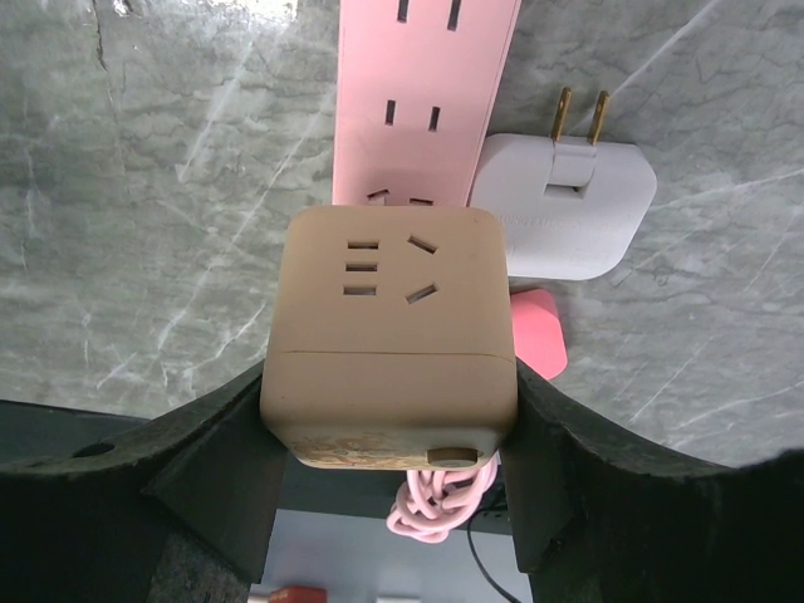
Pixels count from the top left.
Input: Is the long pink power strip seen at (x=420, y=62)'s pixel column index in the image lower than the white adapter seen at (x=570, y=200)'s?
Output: Yes.
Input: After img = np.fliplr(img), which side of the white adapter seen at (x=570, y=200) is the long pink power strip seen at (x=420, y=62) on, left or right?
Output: Right.
